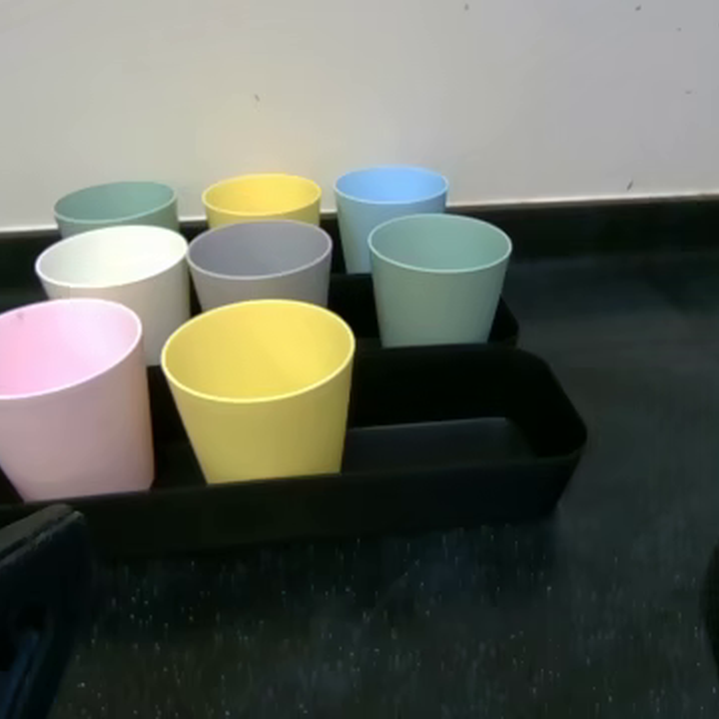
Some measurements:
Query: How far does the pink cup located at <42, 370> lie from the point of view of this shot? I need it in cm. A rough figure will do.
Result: 29 cm
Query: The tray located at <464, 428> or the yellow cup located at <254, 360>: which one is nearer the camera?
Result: The yellow cup
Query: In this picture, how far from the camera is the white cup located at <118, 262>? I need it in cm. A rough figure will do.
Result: 36 cm
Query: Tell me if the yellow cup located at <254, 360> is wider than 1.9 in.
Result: Yes
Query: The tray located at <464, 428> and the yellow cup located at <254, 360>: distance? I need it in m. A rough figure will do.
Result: 0.12 m
